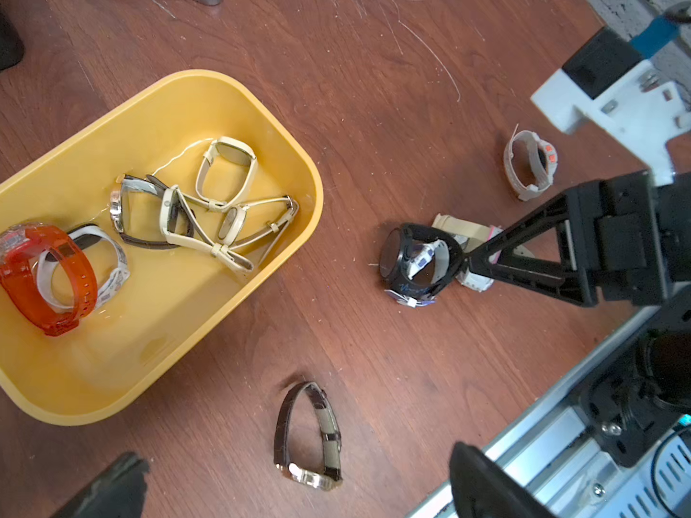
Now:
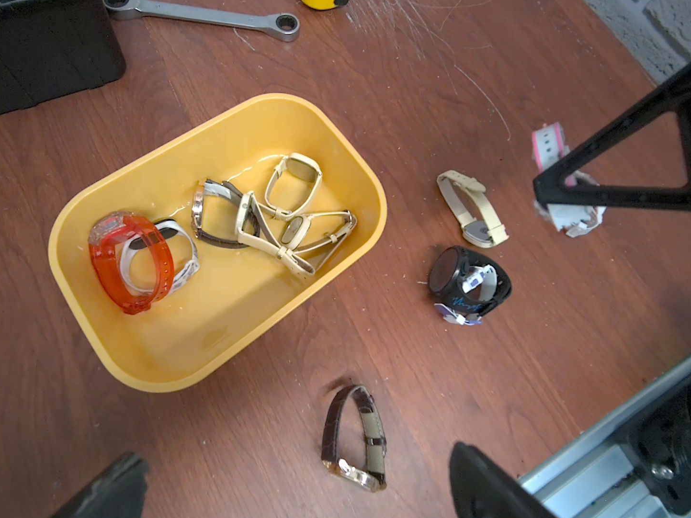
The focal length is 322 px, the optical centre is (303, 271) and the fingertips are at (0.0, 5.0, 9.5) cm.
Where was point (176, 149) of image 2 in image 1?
[81, 144]
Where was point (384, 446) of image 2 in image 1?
[339, 441]
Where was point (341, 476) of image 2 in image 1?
[295, 480]
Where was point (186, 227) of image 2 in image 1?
[109, 230]
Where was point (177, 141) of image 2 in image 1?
[81, 136]
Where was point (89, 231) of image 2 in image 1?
out of view
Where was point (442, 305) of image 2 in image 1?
[391, 291]
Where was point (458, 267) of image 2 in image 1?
[401, 251]
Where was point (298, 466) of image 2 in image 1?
[253, 470]
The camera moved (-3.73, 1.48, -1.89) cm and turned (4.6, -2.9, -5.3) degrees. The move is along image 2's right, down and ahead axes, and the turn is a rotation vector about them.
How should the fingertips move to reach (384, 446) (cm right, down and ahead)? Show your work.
Same point in image 1: (339, 441)
Lens distortion: small
Corrected for the turn = (339, 441) rotated by (-4.6, 2.9, 5.3) degrees = (340, 480)
Shift in x = 340 - 384 = -44 px
Pixels from centre = 340 - 303 = 37 px
Depth = (focal length * move right - pixels from centre * move ahead) / shift = (322 * (-3.73) - 37 * (-1.89)) / (-44) = (-1201.06 - (-69.93)) / (-44) = -1131.13 / (-44) = 25.7 cm
Right of the camera ≈ 6.5 cm
Down from the camera ≈ 13.1 cm
Offset = (right, down, depth) - fingertips = (6.5, 13.1, 25.7) - (0.0, 5.0, 9.5) = (6.5, 8.1, 16.2) cm
If I closed now, would that point be between the fingertips? no
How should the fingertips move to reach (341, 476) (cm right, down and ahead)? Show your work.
Same point in image 1: (295, 480)
Lens distortion: small
Corrected for the turn = (295, 480) rotated by (-4.6, 2.9, 5.3) degrees = (290, 517)
Shift in x = 290 - 341 = -51 px
Pixels from centre = 290 - 303 = -13 px
Depth = (focal length * move right - pixels from centre * move ahead) / shift = (322 * (-3.73) - (-13) * (-1.89)) / (-51) = (-1201.06 - 24.57) / (-51) = -1225.63 / (-51) = 24.0 cm
Right of the camera ≈ 2.8 cm
Down from the camera ≈ 14.3 cm
Offset = (right, down, depth) - fingertips = (2.8, 14.3, 24.0) - (0.0, 5.0, 9.5) = (2.8, 9.3, 14.5) cm
If I closed now, would that point be between the fingertips? no
